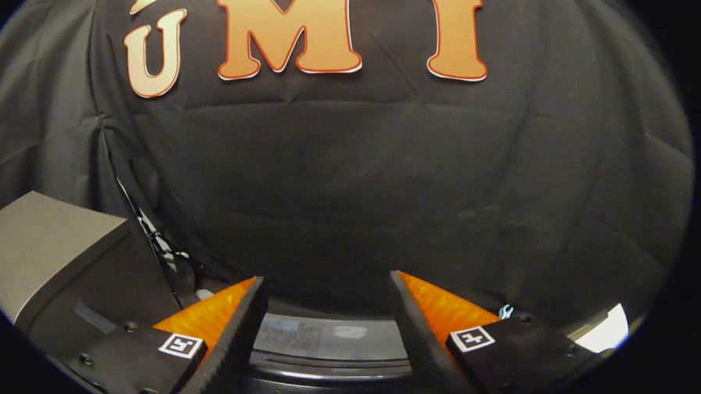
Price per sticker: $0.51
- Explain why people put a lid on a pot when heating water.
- A lid traps heat and steam, so the water boils faster.
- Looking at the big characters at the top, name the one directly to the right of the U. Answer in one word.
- M
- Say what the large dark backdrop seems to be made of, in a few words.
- Black fabric
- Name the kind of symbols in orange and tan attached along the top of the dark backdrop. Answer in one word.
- Letters
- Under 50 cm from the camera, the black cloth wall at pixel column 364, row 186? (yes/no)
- No.
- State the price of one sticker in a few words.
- $0.51 per sticker
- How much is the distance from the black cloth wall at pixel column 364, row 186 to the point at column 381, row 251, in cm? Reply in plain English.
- The Euclidean distance from the black cloth wall at pixel column 364, row 186 to the point at column 381, row 251 measures 26.0 cm.
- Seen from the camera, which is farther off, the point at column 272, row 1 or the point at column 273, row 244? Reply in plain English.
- When the point at column 272, row 1 and the point at column 273, row 244 are compared by camera distance, the farther is the point at column 273, row 244.
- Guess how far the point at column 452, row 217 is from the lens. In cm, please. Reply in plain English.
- The point at column 452, row 217 lies at roughly 70.5 cm from the camera.
